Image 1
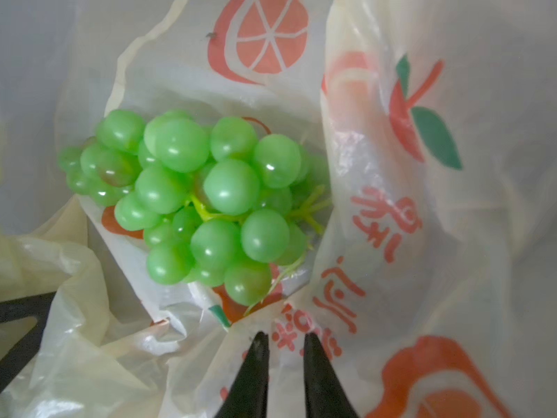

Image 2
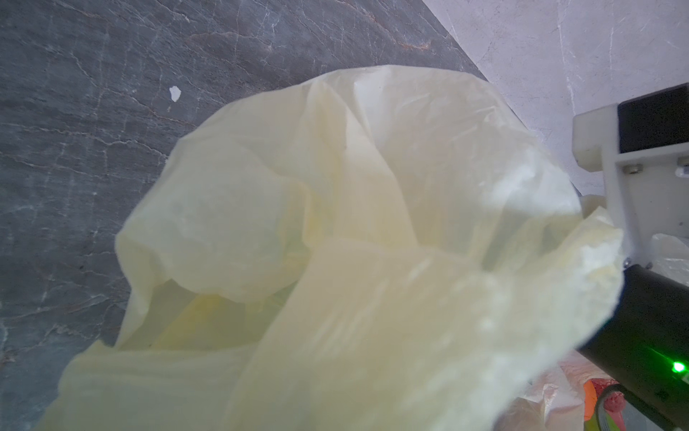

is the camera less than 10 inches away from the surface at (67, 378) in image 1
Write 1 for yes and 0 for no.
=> 1
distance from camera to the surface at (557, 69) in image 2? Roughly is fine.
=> About 16 inches.
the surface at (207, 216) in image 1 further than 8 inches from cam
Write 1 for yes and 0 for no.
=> 0
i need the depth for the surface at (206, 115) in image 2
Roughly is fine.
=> Maybe 7 inches.
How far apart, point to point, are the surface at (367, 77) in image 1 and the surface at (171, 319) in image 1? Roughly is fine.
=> About 6 inches apart.
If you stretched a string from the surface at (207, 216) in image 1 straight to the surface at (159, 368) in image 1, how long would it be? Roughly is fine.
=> Roughly 4 inches in a straight line.
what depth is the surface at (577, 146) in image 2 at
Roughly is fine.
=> Somewhere near 6 inches.
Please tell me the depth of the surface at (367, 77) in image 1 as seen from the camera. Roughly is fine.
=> Approximately 3 inches.
